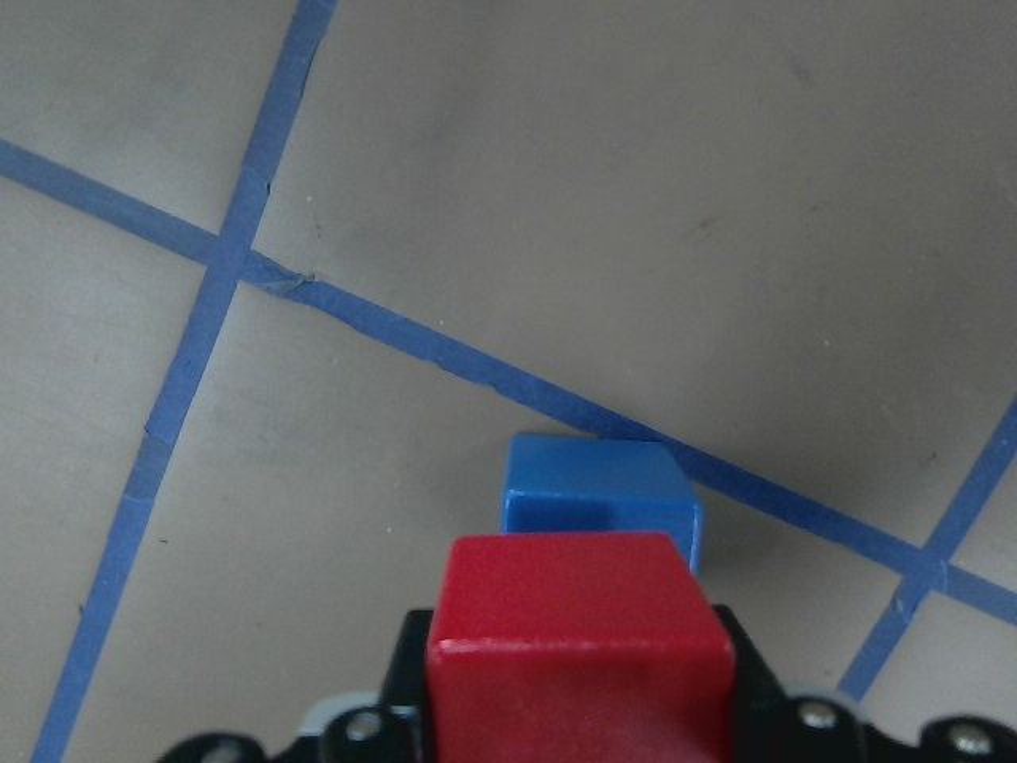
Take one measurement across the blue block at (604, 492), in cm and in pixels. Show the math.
Real size: about 5.1 cm
Edge pixels: (505, 470), (705, 515)
Size in pixels = sqrt((705 - 505)^2 + (515 - 470)^2) = 205 px
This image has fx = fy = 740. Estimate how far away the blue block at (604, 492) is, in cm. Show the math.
Depth = focal length * real size / size in pixels = 740 * 5.1 / 205 = 18.4 cm
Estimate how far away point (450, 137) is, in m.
0.209
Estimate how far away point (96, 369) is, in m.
0.225
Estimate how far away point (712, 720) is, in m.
0.125
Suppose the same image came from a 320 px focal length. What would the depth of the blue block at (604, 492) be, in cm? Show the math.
Depth = focal length * real size / size in pixels = 320 * 5.1 / 205 = 8.0 cm
